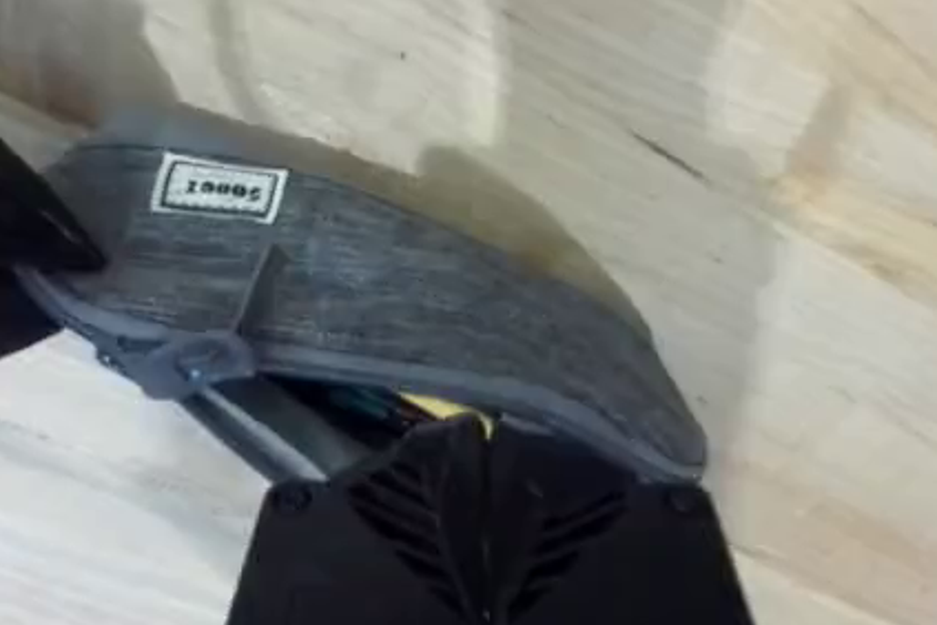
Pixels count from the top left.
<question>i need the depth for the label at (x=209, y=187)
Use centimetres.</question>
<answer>24.0 centimetres</answer>
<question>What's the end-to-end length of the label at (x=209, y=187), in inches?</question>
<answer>1.4 inches</answer>
